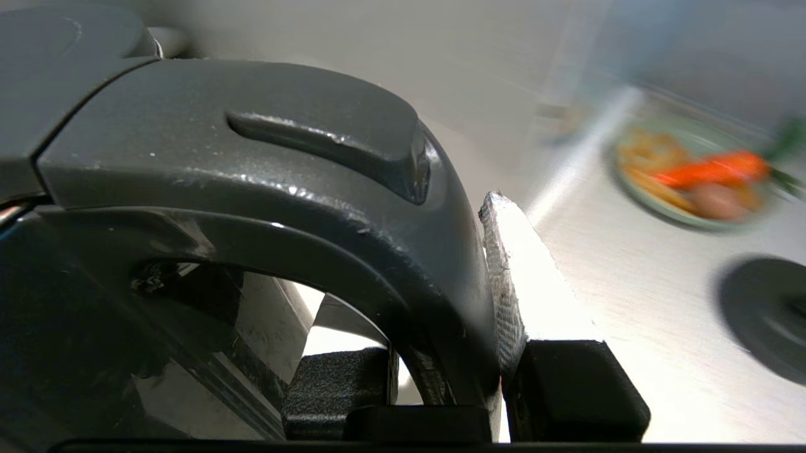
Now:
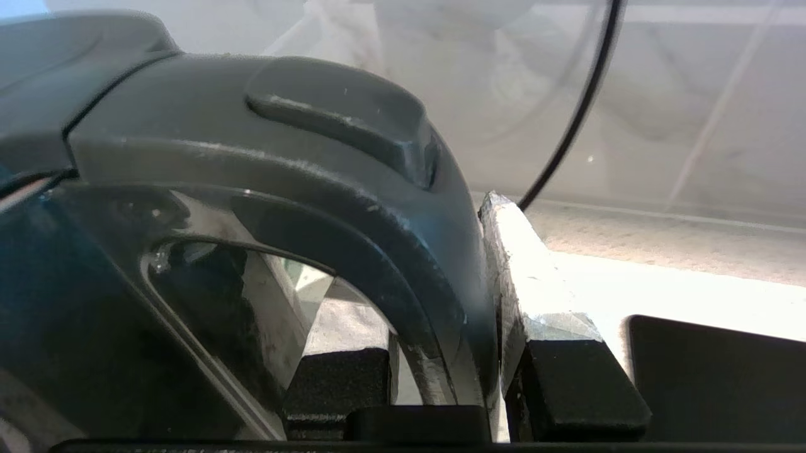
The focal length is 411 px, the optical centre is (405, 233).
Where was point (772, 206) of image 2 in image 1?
out of view
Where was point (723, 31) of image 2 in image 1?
out of view
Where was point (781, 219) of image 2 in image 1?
out of view
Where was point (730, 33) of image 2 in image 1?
out of view
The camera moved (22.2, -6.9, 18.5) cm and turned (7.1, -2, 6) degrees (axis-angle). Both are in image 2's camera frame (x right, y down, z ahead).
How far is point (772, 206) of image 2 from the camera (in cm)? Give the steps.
Match in image 1: out of view, so can't triangulate
Depth by eye ≈ 30.5 cm
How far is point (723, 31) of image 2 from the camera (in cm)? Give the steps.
Match in image 1: out of view, so can't triangulate
Depth by eye ≈ 22.3 cm
